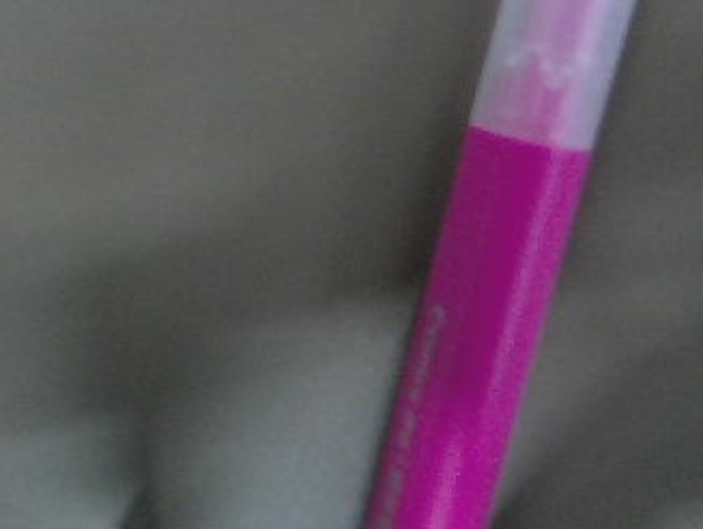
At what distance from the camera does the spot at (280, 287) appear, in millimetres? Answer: 138 mm
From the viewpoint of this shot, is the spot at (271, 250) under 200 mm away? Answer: yep
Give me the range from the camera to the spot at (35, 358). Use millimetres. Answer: 141 mm
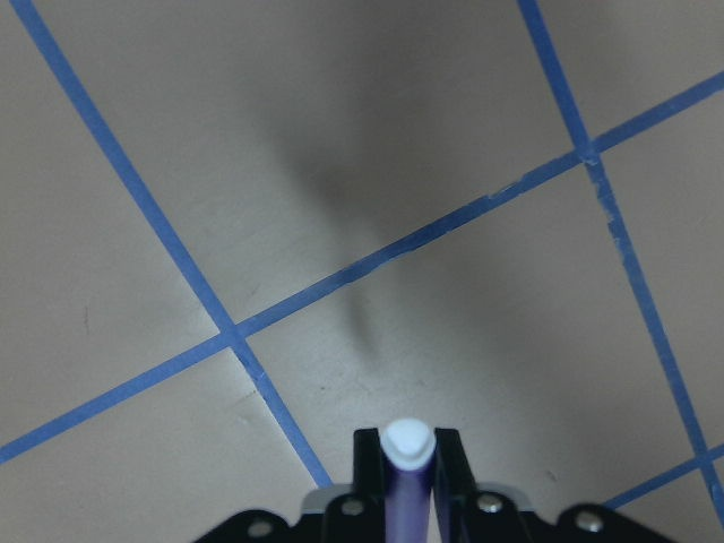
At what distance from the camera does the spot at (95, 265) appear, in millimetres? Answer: 308 mm
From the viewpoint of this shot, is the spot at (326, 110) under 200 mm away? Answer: nope
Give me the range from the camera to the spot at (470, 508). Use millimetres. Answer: 111 mm
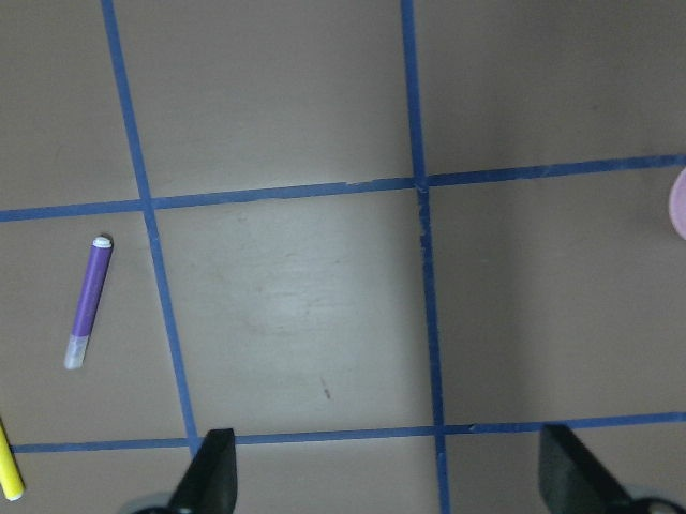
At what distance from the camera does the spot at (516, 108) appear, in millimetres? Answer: 402 mm
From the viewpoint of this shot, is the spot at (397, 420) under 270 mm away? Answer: nope
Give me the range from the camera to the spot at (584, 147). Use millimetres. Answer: 407 mm
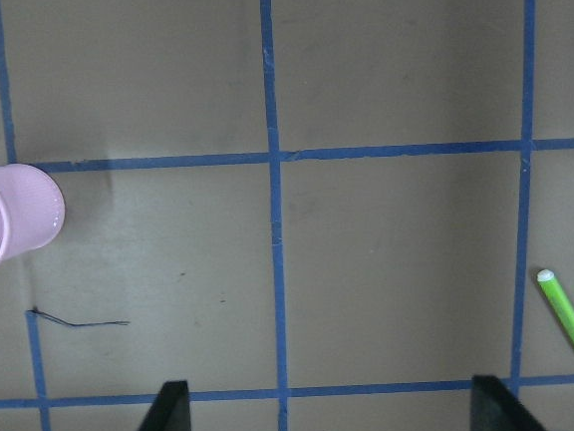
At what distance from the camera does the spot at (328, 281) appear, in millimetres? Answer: 453 mm
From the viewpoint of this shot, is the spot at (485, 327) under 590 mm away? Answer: yep
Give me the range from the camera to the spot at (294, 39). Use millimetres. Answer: 419 mm
